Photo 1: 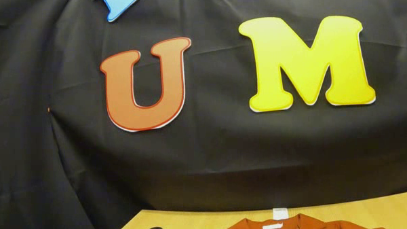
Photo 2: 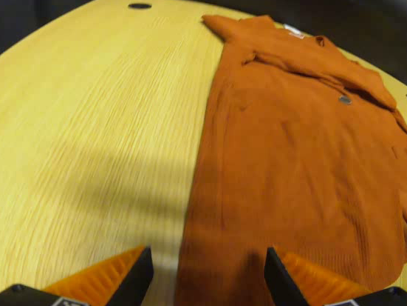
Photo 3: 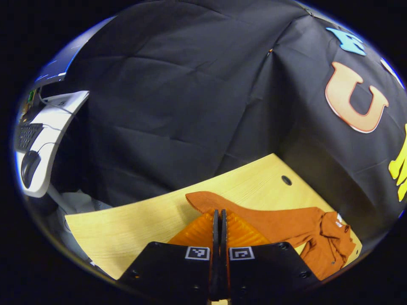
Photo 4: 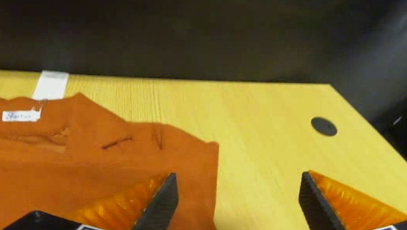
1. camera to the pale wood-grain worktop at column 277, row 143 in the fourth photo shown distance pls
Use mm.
approx. 317 millimeters
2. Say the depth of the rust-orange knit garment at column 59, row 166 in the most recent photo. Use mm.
approx. 225 millimeters
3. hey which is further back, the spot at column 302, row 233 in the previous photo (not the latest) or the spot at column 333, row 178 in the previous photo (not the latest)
the spot at column 333, row 178 in the previous photo (not the latest)
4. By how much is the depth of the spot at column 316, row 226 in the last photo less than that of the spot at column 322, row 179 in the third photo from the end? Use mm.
90 millimeters
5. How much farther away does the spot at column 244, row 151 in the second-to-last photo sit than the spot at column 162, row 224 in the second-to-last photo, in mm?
approx. 425 millimeters
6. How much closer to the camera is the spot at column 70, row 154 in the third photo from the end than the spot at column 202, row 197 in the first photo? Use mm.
441 millimeters
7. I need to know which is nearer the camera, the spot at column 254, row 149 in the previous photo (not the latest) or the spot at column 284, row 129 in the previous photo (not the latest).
the spot at column 284, row 129 in the previous photo (not the latest)
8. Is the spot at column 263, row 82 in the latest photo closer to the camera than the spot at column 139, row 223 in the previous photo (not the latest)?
no
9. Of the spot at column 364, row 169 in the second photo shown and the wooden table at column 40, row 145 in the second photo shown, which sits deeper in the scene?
the spot at column 364, row 169 in the second photo shown
